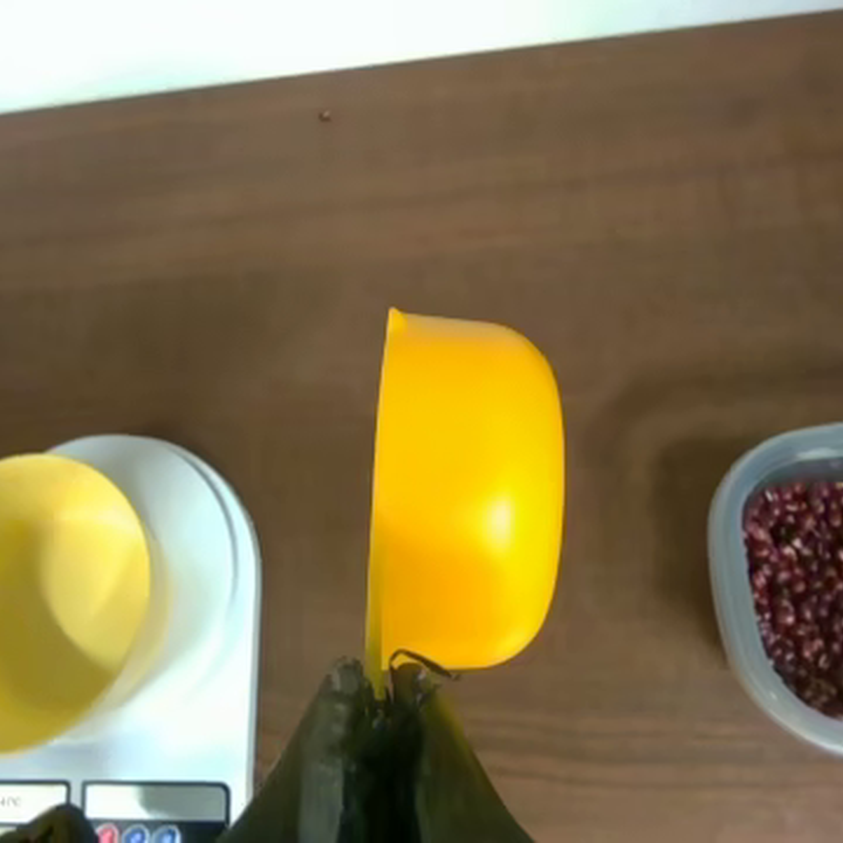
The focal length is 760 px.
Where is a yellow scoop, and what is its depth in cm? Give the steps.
Pixel: (469, 460)
Endpoints: (373, 498), (560, 507)
Apparent size = √((560 − 373)² + (507 − 498)²) = 187 px
Actual size ≈ 2.6 cm
Distance = focal length × actual size ÷ apparent size = 760 × 2.6 ÷ 187 = 10.6 cm
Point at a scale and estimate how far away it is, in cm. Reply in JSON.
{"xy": [151, 764], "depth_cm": 33.1}
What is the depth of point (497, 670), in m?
0.34
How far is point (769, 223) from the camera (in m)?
0.41
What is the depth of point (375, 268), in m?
0.43
